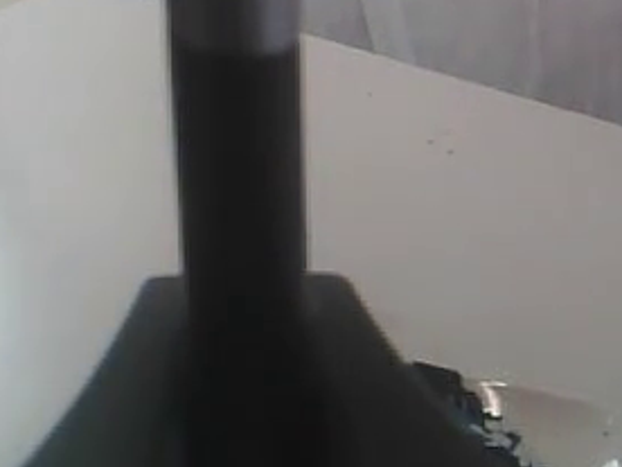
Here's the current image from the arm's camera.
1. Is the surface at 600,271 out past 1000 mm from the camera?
No.
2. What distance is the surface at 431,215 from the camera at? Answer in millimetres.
Roughly 703 mm from the viewpoint.
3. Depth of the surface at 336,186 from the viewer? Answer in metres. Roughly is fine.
0.76 m or so.
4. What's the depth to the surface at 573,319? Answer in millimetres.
Close to 596 mm.
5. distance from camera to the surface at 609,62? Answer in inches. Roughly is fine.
Maybe 34 in.
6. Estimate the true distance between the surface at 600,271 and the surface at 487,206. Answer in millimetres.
I get 97 mm.
